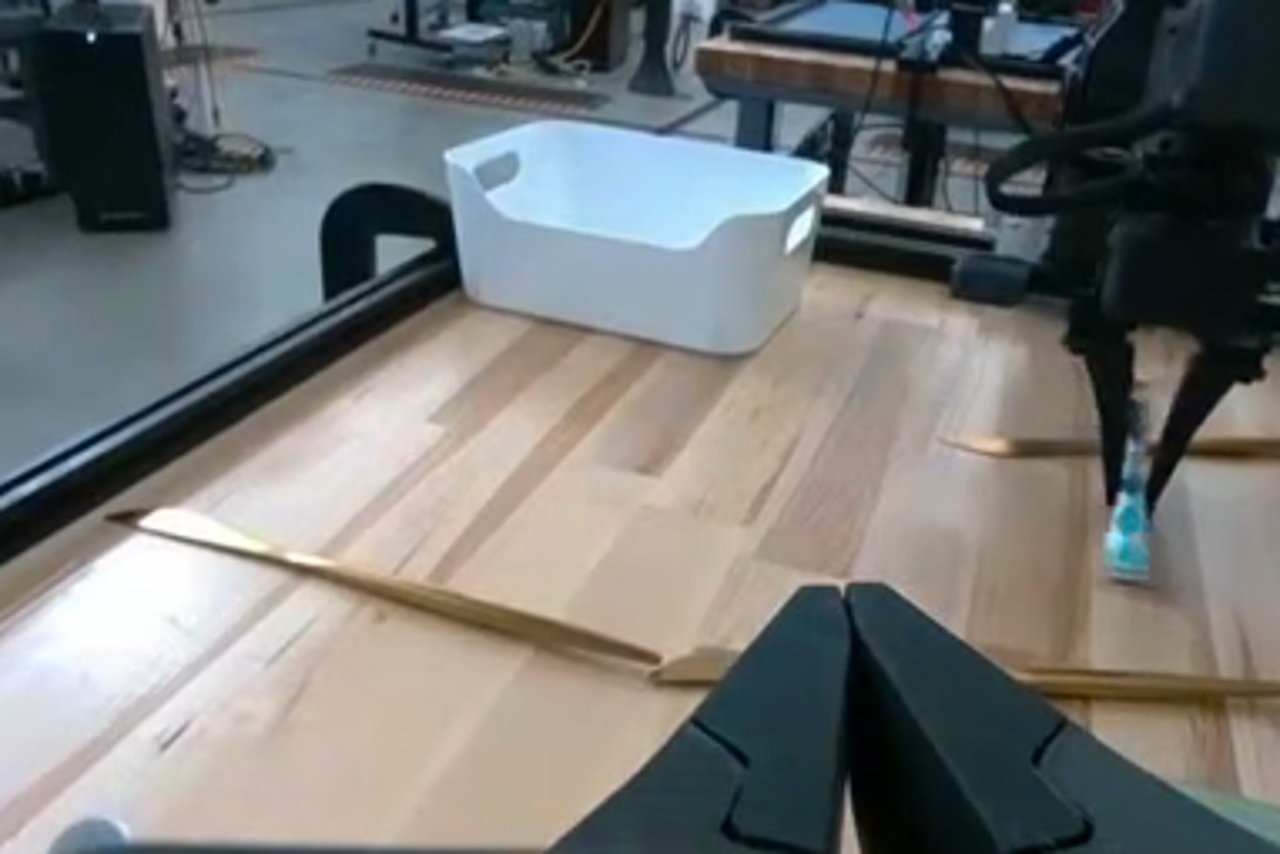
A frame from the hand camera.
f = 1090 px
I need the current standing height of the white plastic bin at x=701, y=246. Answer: 76 mm
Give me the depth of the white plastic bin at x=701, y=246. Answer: 545 mm
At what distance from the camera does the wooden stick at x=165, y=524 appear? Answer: 396 mm
